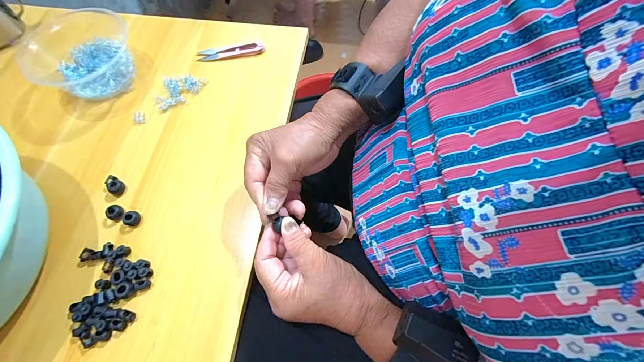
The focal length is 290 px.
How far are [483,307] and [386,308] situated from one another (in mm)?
104

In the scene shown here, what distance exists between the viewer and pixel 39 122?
1.283 feet

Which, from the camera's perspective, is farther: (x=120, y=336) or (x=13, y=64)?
(x=13, y=64)

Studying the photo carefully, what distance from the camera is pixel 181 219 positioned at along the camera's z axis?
34.1 cm

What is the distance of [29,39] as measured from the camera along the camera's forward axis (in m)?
0.456

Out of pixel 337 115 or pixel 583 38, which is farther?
pixel 337 115

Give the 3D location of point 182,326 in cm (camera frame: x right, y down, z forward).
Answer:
(-14.3, 15.0, 29.5)

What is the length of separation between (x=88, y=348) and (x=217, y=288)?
0.438ft

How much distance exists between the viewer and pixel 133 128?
1.288ft

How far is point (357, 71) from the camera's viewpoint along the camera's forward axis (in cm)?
29.7

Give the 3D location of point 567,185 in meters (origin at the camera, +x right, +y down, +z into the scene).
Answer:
(0.117, 0.002, 0.137)

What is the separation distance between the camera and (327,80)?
3.098 ft

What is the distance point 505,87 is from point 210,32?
0.443m

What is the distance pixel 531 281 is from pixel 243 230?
0.880 feet

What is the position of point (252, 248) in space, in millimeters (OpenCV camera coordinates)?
(-77, 75, 319)

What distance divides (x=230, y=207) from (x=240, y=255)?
58mm

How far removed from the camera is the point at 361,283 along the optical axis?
26.0 cm

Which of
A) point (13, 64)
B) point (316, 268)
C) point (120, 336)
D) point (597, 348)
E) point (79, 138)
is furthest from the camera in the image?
point (13, 64)

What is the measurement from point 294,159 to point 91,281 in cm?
26.1

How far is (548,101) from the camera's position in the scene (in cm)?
14.8

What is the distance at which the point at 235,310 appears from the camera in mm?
297

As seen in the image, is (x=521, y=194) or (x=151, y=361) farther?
(x=151, y=361)

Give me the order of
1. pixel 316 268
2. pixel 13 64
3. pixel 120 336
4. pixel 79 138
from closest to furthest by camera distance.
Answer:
pixel 316 268, pixel 120 336, pixel 79 138, pixel 13 64
